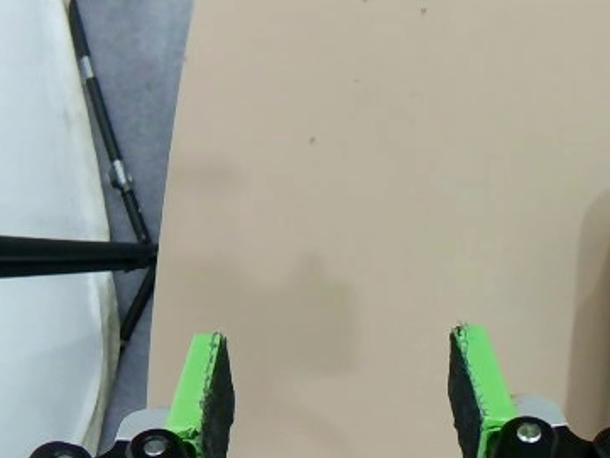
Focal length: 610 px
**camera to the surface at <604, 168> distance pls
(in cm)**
31.4

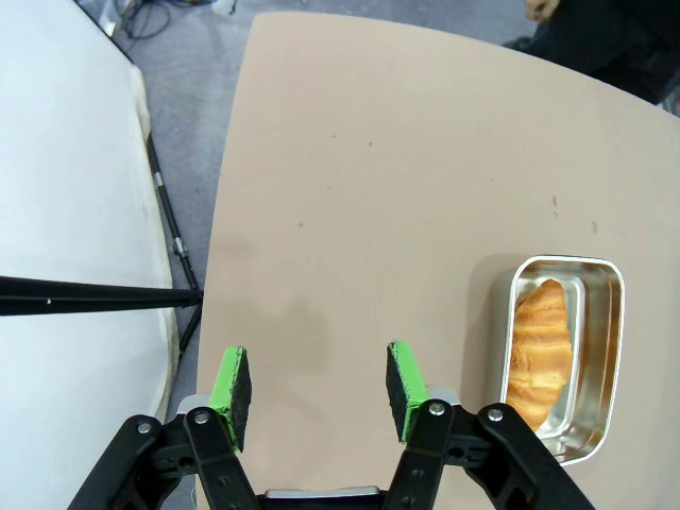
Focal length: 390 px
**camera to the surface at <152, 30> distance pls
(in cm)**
125.6

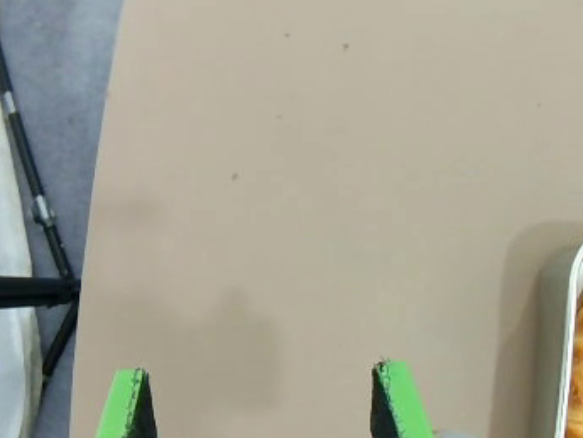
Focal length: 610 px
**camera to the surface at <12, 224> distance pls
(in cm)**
111.9

